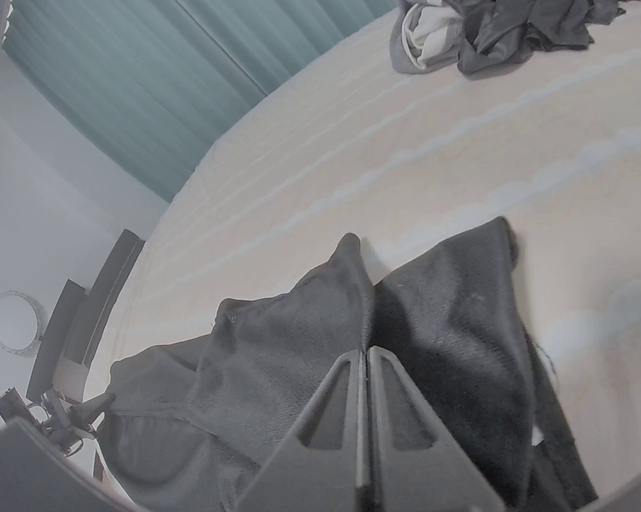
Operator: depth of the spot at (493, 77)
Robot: ~0.15 m
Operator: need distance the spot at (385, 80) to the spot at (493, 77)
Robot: ~0.17 m
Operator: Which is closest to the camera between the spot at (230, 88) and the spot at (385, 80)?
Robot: the spot at (385, 80)
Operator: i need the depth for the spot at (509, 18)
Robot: ~0.12 m
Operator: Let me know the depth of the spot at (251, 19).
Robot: ~0.99 m
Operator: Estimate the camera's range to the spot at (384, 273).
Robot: ~0.14 m
